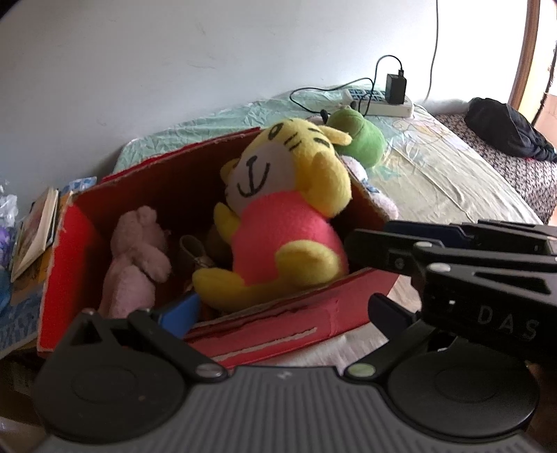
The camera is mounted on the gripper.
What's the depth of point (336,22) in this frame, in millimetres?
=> 489
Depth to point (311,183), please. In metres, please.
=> 0.182
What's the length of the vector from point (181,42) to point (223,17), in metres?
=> 0.108
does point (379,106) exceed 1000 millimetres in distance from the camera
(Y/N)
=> N
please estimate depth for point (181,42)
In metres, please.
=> 0.424
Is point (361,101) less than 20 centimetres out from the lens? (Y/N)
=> N
